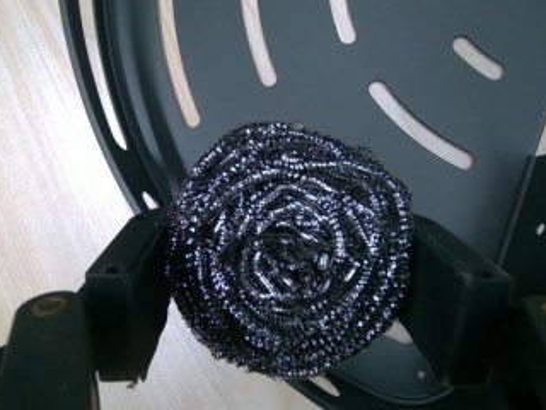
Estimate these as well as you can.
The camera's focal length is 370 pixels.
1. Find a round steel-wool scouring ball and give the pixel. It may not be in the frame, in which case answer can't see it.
column 289, row 248
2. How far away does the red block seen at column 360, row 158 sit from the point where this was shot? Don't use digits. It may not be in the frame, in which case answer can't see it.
can't see it
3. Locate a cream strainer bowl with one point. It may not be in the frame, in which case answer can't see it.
can't see it
